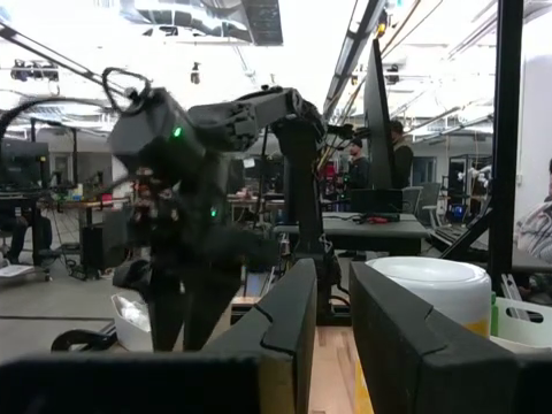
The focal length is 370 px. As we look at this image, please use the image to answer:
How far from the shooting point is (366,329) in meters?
0.09

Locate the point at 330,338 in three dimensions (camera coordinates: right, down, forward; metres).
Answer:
(0.076, 0.181, 0.506)

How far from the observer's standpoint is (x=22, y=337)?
6.867 ft

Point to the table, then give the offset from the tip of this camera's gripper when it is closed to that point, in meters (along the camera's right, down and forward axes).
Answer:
[332, 359], offset (0.055, 0.171, 0.351)

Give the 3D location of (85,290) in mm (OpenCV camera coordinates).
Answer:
(-1384, 610, 2790)

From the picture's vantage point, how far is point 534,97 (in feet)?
8.89

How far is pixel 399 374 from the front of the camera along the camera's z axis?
66 millimetres

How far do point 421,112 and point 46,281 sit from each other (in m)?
3.96

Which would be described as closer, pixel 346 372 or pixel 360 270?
pixel 360 270

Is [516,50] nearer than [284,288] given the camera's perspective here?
No

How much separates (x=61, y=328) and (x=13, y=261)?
1.45 meters

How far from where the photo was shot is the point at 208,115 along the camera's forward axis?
14.92 inches

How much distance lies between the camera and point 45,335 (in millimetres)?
2127

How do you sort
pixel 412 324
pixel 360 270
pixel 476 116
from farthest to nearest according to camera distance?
1. pixel 476 116
2. pixel 360 270
3. pixel 412 324

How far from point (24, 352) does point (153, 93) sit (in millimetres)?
2162

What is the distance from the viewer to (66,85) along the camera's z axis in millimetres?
4272

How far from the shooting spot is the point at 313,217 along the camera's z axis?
680 mm

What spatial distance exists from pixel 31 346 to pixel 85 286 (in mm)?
887
